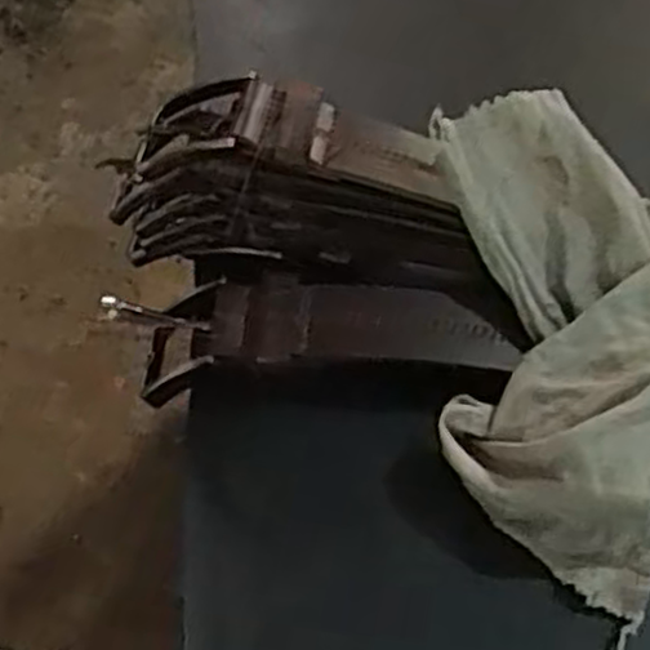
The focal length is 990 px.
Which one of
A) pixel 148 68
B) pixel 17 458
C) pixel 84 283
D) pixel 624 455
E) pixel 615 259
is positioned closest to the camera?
pixel 624 455

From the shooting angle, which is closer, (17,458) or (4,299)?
(17,458)

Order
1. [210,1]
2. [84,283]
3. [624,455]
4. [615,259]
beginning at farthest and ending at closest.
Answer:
1. [84,283]
2. [210,1]
3. [615,259]
4. [624,455]

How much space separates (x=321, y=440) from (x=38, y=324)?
43.66 inches

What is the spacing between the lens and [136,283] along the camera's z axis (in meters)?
1.50

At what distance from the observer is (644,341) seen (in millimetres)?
366

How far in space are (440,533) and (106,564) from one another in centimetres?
91.9

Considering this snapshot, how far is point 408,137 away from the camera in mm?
407

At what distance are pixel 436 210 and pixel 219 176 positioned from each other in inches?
3.48

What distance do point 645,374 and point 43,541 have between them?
40.69 inches

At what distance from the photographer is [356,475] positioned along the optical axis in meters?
0.38

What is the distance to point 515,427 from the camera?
361mm

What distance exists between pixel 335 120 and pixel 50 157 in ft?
4.56

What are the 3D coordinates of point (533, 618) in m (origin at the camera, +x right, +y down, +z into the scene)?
(0.073, 0.103, 0.344)

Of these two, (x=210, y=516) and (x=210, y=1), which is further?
(x=210, y=1)

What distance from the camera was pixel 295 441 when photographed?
1.299 ft

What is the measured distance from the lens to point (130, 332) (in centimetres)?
143.0

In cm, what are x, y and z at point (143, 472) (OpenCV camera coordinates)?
(-23.1, 18.9, 126.6)

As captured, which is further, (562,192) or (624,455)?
(562,192)

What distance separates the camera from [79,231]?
1.56m

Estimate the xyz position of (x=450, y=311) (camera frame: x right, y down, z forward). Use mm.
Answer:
(51, -5, 399)

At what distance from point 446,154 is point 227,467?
150mm

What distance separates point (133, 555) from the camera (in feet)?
3.96
